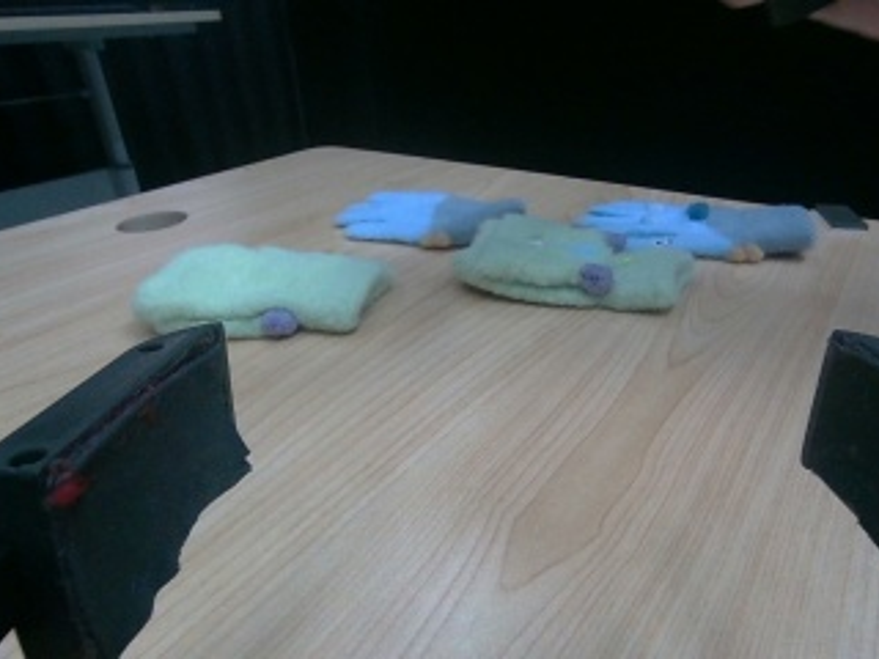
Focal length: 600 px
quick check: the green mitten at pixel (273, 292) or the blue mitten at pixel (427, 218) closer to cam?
The green mitten.
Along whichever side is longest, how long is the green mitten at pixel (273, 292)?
4 inches.
